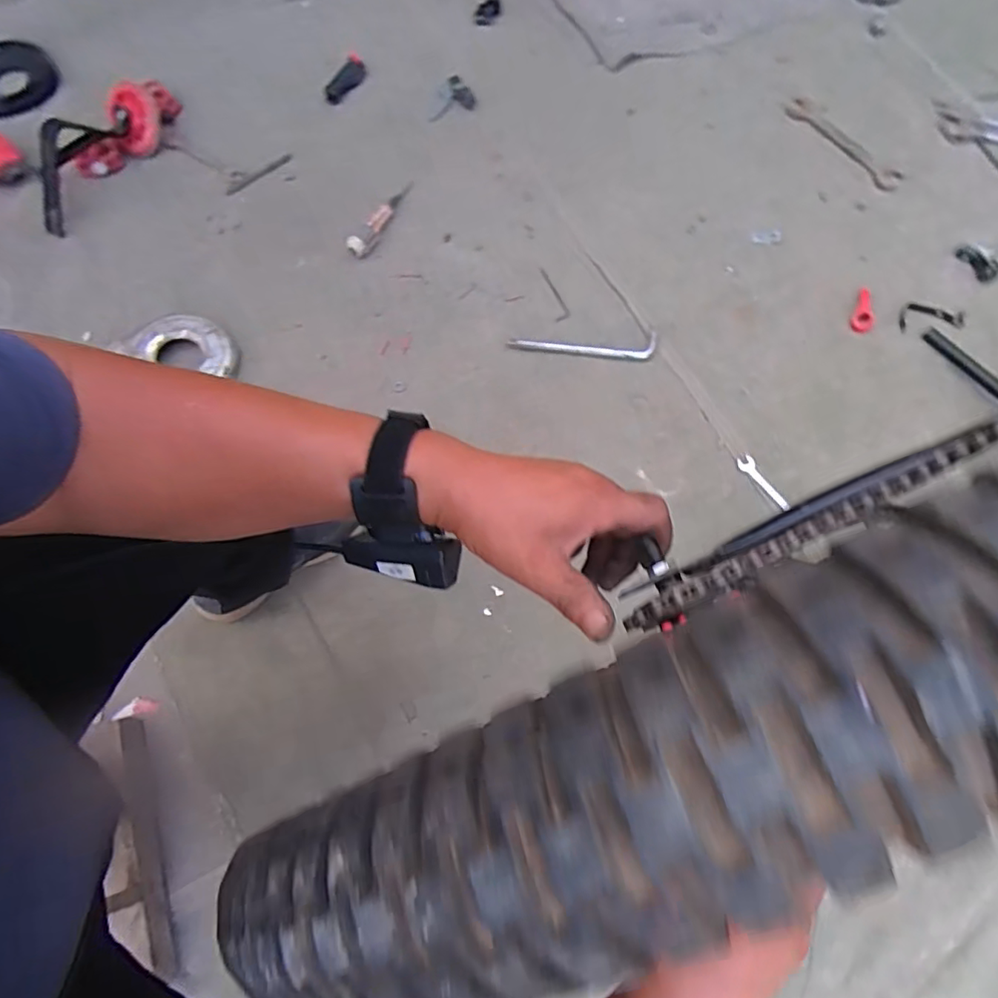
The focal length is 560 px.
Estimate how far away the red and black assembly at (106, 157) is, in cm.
94.2
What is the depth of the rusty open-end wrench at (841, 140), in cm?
107.5
